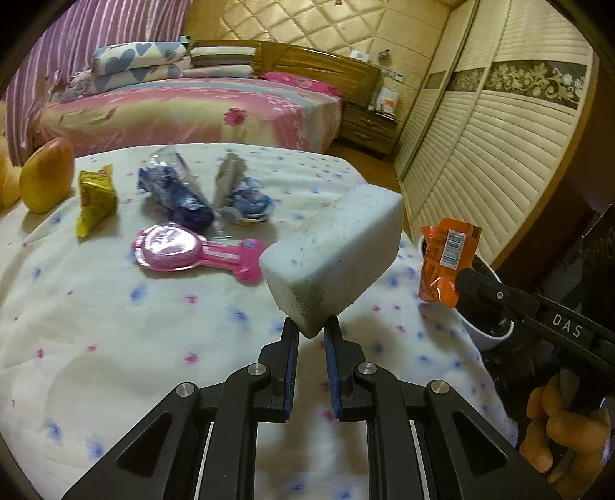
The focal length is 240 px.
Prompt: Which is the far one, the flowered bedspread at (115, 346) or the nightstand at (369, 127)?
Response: nightstand

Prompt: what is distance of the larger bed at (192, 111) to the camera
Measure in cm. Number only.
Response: 54.0

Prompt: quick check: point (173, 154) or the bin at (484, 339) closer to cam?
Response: point (173, 154)

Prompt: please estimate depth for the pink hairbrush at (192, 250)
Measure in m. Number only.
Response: 0.171

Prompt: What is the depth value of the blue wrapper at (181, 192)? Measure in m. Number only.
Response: 0.183

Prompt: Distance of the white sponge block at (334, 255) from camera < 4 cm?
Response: no

